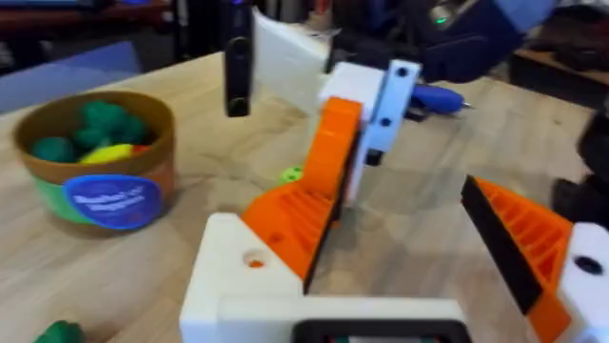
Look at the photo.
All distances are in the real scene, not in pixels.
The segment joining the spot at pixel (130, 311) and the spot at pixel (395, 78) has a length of 27.8 cm.
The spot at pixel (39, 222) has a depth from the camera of 35.3 cm.
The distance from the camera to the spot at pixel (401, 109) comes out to 23.7 cm.
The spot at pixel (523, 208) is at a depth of 13.4 cm.
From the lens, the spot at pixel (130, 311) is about 29.1 cm away.
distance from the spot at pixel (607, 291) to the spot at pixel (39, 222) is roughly 43.6 cm
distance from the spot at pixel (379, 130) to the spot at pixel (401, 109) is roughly 2.1 cm
